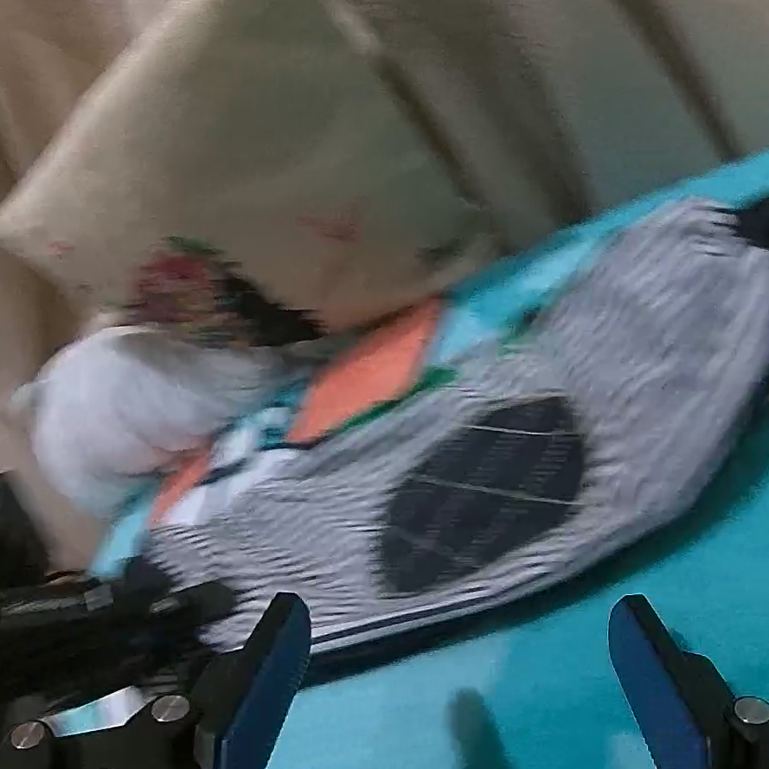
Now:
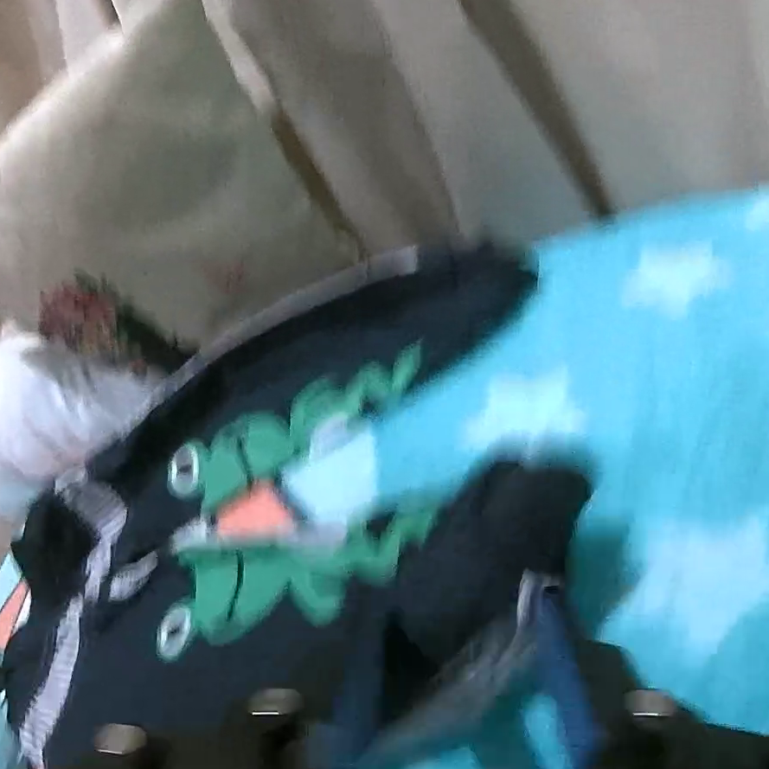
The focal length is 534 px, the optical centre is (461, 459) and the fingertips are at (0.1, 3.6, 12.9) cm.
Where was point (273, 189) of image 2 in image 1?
[383, 139]
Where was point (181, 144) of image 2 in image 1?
[278, 95]
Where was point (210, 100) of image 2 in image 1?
[307, 47]
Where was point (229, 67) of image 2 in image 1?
[326, 12]
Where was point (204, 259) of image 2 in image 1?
[311, 211]
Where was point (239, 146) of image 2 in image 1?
[341, 95]
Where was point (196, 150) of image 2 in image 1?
[295, 100]
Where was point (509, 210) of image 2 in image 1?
[634, 156]
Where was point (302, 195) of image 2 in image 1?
[417, 147]
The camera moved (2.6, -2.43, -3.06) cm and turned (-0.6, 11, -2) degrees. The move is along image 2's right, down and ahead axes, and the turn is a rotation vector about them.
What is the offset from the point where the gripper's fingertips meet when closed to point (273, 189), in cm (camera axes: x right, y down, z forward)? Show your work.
In image 1: (383, 139)
Lens distortion: too large to triangulate
Estimated depth ≈ 26.3 cm
Right of the camera ≈ -10.7 cm
Down from the camera ≈ -15.4 cm
From the fingertips = (right, down, depth) - fingertips = (-10.7, -15.4, 26.3) - (0.1, 3.6, 12.9) = (-10.8, -19.0, 13.4) cm
If I closed now, would that point be between the fingertips? no
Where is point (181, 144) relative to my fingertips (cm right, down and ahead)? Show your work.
In image 1: (278, 95)
Lens distortion: too large to triangulate
Estimated depth ≈ 21.3 cm
Right of the camera ≈ -14.6 cm
Down from the camera ≈ -16.4 cm
From the fingertips = (right, down, depth) - fingertips = (-14.6, -16.4, 21.3) - (0.1, 3.6, 12.9) = (-14.7, -20.0, 8.4) cm
If I closed now, would that point be between the fingertips? no
